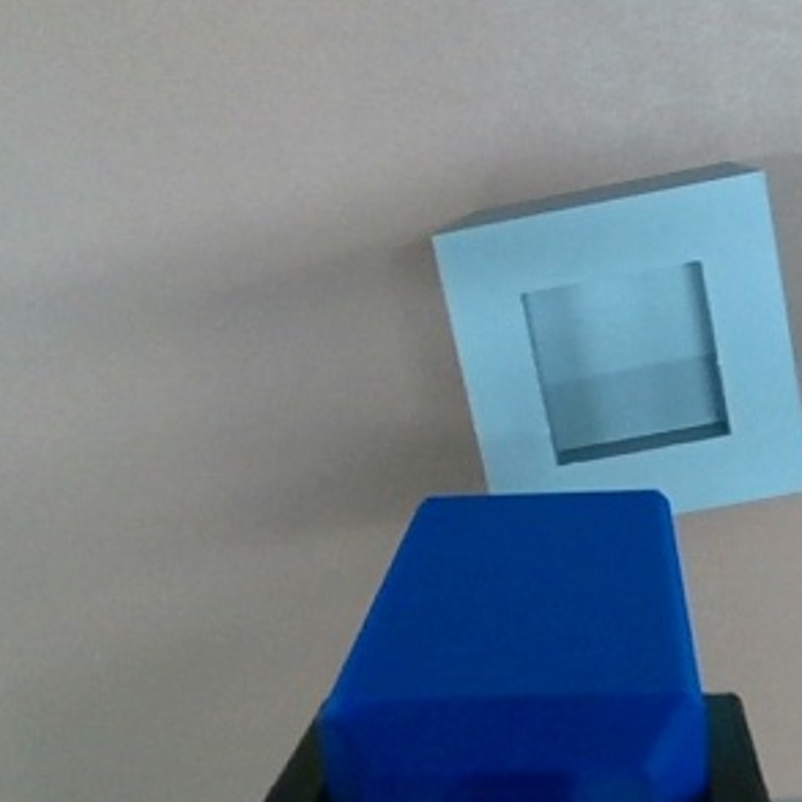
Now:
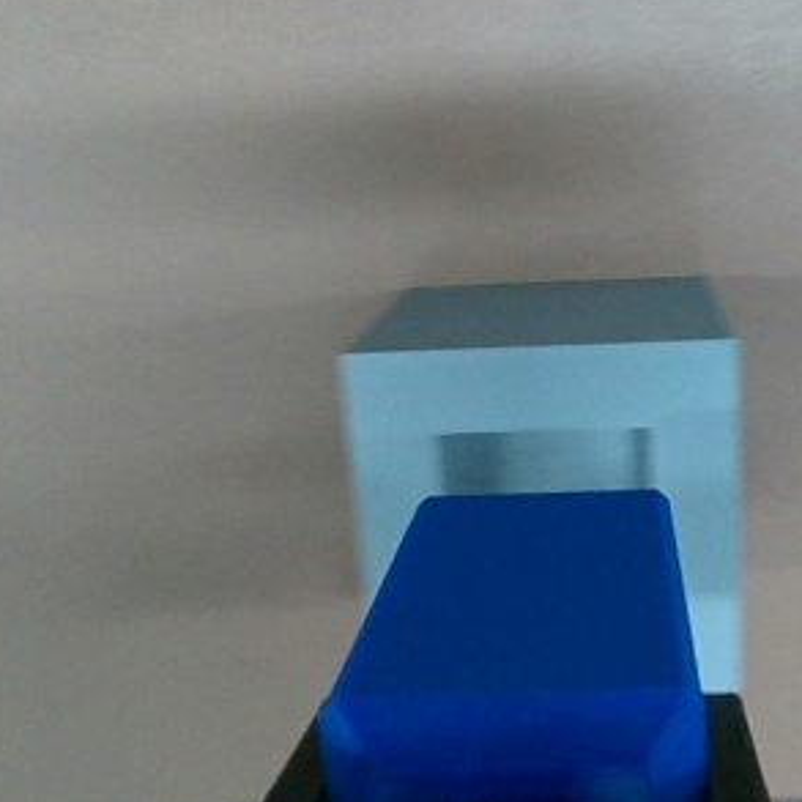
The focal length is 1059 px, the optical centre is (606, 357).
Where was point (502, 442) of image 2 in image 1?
[576, 294]
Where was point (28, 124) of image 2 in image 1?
[132, 117]
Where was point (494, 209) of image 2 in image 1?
[538, 129]
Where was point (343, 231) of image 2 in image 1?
[410, 169]
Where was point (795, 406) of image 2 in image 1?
out of view
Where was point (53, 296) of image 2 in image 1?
[169, 265]
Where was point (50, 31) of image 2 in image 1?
[142, 34]
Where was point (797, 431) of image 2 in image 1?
out of view
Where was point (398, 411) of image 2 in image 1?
[486, 279]
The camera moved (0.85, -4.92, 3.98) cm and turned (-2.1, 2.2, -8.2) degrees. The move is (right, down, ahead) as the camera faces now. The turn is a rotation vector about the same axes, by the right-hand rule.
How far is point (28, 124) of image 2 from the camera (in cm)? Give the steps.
Match in image 1: (132, 117)
Lens distortion: small
Without the rotation = (132, 117) rotated by (2.1, -2.2, 8.2) degrees = (121, 1)
Shift in y = 1 - 124 = -123 px
Pixels from centre = 1 - 357 = -356 px
Depth = (focal length · move down - pixels from centre · move ahead) / shift = (1059 · (-4.92) - (-356) · 3.98) / (-123) = (-5210.28 - (-1416.88)) / (-123) = -3793.4 / (-123) = 30.8 cm
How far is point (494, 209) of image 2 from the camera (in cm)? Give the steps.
Match in image 1: (538, 129)
Lens distortion: small
Without the rotation = (538, 129) rotated by (2.1, -2.2, 8.2) degrees = (533, 77)
Shift in y = 77 - 209 = -132 px
Pixels from centre = 77 - 357 = -280 px
Depth = (focal length · move down - pixels from centre · move ahead) / shift = (1059 · (-4.92) - (-280) · 3.98) / (-132) = (-5210.28 - (-1114.4)) / (-132) = -4095.88 / (-132) = 31.0 cm
